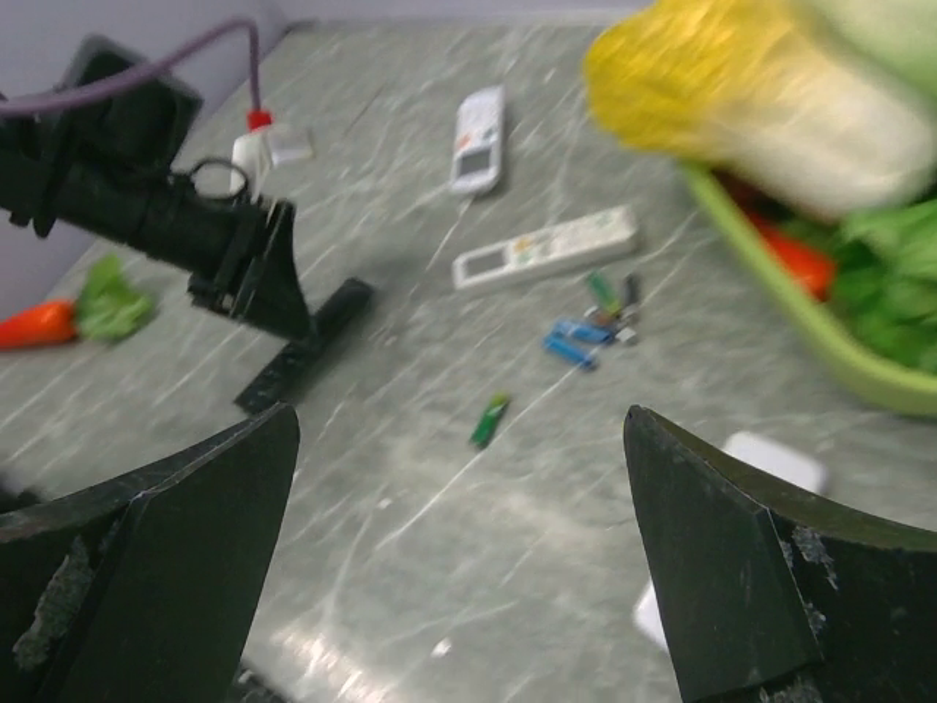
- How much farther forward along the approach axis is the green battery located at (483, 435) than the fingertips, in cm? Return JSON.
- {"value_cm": 13.5}
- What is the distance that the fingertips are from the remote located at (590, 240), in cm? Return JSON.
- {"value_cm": 34.1}
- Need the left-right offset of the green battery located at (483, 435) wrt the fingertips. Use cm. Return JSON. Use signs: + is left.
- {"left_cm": -0.8}
